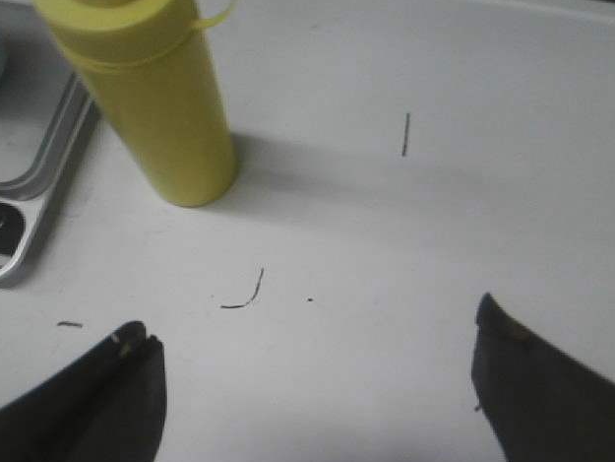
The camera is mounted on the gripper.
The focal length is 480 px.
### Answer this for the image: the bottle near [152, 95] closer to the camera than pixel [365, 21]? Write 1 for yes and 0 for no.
1

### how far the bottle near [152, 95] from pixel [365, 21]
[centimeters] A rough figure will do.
About 24 centimeters.

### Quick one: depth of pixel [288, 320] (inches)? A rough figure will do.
About 12 inches.

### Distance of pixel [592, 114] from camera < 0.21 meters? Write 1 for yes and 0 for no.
0

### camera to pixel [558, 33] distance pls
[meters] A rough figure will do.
About 0.40 meters.

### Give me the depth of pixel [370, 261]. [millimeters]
About 323 millimeters.

